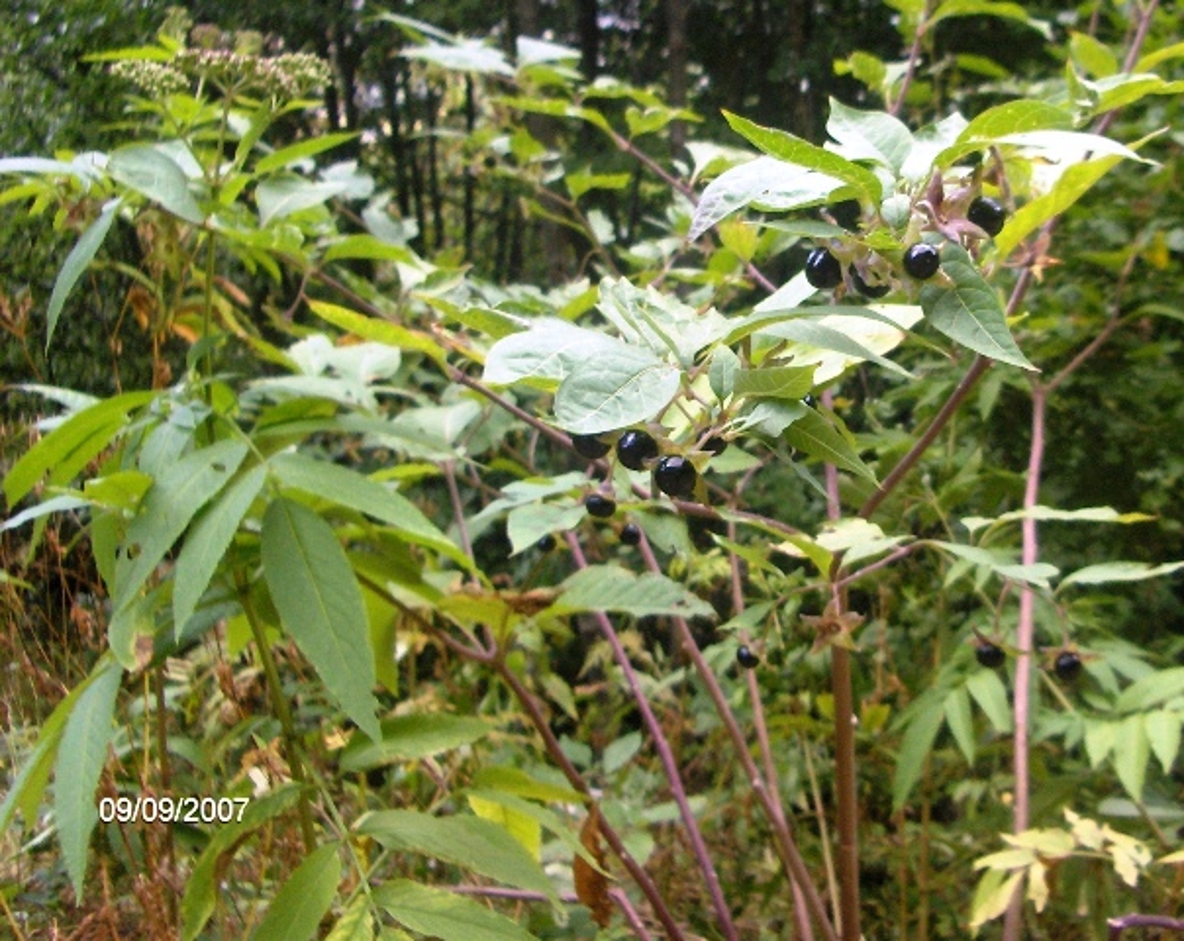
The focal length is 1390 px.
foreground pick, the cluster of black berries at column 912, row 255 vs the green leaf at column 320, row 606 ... The cluster of black berries
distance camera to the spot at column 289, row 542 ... 588 mm
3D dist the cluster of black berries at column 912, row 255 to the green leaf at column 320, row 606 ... 274 mm
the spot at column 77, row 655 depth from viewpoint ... 791 mm
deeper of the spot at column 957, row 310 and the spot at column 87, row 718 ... The spot at column 87, row 718
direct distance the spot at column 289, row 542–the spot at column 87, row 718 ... 119 mm
